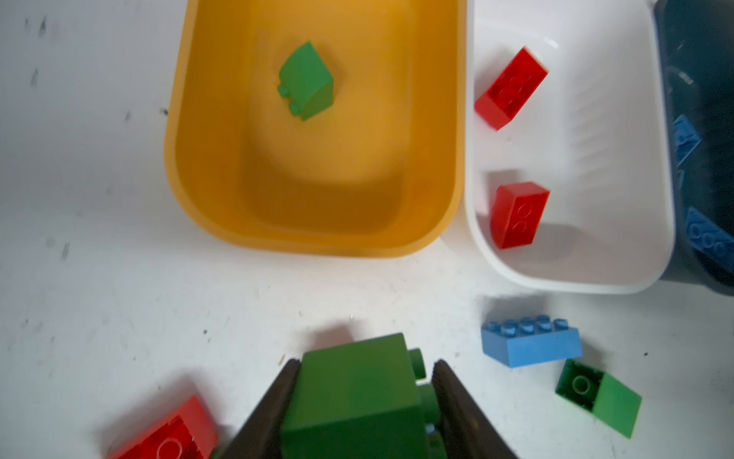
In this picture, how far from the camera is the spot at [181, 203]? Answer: 13 cm
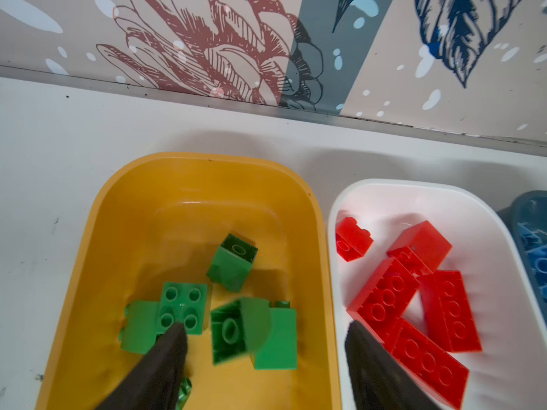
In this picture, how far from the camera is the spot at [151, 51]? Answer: 26 cm
